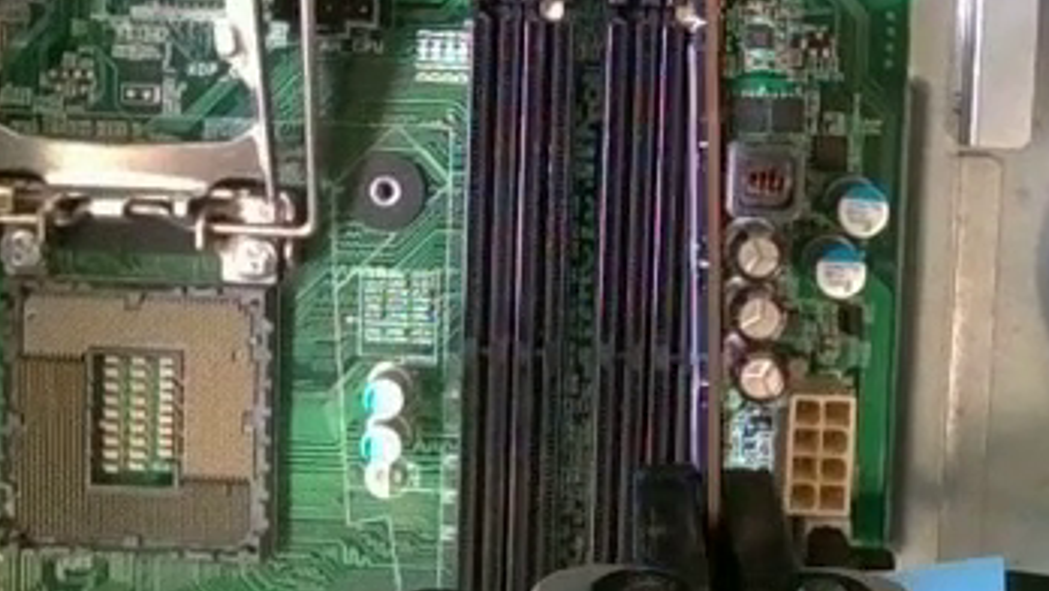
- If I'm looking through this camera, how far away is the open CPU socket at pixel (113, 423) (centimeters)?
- 18.5 centimeters or so.
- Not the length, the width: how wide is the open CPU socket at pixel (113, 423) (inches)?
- Approximately 1.6 inches.
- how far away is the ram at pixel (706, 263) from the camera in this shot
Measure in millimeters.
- Approximately 175 millimeters.
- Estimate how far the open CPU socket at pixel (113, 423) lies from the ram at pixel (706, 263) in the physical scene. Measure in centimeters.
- I'd say 9.6 centimeters.
